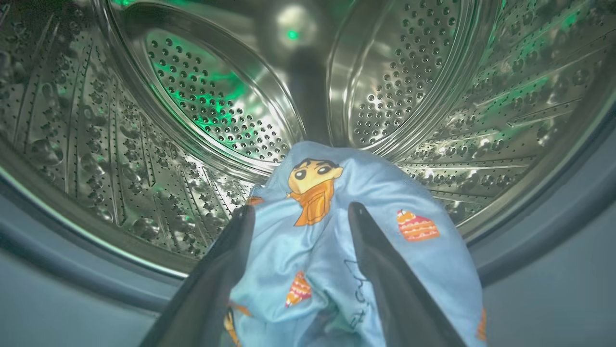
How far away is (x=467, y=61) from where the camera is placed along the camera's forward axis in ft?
1.111

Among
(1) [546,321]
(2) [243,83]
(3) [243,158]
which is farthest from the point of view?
(3) [243,158]

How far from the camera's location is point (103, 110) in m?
0.295

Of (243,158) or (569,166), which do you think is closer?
(569,166)

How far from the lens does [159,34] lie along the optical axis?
336 millimetres

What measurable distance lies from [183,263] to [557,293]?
0.227 metres

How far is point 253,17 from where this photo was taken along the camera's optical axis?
1.017 feet

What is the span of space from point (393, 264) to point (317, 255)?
5.7cm

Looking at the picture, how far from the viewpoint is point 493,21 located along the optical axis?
0.962 feet

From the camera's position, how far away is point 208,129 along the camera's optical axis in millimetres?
425

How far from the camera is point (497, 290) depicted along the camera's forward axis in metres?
0.121

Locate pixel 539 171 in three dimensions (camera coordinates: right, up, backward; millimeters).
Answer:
(137, -3, -132)

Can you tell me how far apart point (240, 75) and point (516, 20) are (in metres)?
0.366

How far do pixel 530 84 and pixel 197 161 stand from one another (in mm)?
475

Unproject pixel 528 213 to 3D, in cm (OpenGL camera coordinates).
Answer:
(12.6, -2.7, -12.8)

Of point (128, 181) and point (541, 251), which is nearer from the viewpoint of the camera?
point (541, 251)

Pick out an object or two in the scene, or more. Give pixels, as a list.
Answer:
- clothes [327,250]

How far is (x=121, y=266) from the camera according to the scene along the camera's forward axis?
15.4cm
